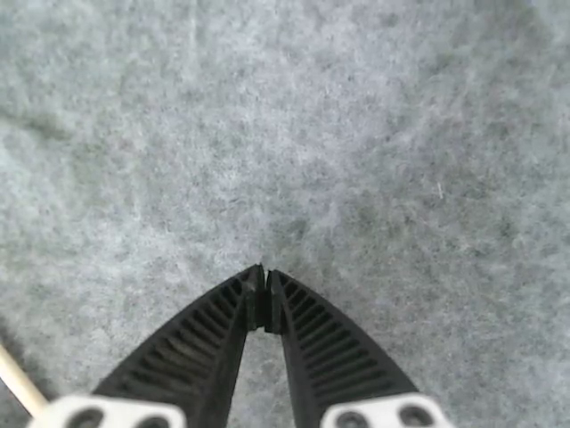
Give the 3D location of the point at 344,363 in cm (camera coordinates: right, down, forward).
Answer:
(1.1, 3.3, 8.8)

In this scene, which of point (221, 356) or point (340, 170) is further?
point (340, 170)

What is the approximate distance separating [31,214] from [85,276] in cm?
2.6

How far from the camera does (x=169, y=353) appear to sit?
3.54 inches

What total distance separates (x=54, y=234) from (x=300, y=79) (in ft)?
0.305

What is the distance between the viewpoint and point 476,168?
0.432 ft

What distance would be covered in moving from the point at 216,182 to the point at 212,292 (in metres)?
0.038

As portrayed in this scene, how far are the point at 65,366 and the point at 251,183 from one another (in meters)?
0.085

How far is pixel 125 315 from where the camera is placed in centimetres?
13.1

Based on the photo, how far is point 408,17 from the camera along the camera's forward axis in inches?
5.06

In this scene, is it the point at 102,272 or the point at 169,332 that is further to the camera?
the point at 102,272

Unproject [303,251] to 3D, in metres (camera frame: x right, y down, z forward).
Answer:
(0.003, 0.012, 0.131)

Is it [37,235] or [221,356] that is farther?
[37,235]

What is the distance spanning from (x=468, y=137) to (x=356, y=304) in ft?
0.214

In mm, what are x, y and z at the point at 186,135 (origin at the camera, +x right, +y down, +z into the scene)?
(-34, -25, 129)

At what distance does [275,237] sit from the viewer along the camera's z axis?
0.429 ft

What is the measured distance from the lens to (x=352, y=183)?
0.131 m

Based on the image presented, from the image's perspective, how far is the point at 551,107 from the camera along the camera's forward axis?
131 millimetres

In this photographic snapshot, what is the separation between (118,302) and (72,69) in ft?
0.247

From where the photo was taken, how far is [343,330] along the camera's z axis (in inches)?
3.87

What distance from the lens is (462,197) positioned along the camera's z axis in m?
0.132
